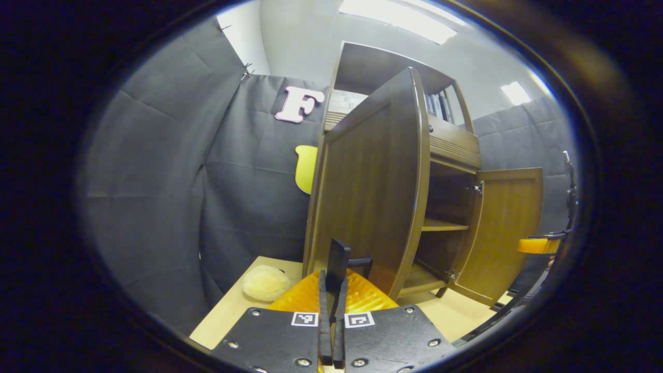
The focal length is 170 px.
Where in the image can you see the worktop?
[227, 310]

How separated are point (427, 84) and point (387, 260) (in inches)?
40.28

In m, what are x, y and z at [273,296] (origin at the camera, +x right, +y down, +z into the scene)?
(-0.190, 0.405, 0.413)

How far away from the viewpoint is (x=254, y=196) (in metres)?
0.92

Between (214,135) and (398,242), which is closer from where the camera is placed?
(398,242)

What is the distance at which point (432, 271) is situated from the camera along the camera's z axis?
57.7 centimetres

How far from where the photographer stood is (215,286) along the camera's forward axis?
0.70 metres

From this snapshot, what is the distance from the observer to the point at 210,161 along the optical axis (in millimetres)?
812

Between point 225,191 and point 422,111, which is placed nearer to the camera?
point 422,111

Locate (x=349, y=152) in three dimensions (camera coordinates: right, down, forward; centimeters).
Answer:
(3.4, -7.4, 29.0)

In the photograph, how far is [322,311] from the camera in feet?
0.23

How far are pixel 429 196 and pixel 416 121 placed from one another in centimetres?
77.3

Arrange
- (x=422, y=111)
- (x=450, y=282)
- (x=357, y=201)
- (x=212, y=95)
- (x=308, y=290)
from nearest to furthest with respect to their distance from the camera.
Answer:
(x=308, y=290), (x=422, y=111), (x=357, y=201), (x=450, y=282), (x=212, y=95)

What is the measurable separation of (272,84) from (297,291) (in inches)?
58.52

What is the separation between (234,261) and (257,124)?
102.9 centimetres

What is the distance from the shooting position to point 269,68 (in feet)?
7.29

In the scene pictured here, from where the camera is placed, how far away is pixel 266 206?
3.062 ft

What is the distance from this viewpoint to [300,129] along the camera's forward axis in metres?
1.04

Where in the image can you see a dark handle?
[368, 262]
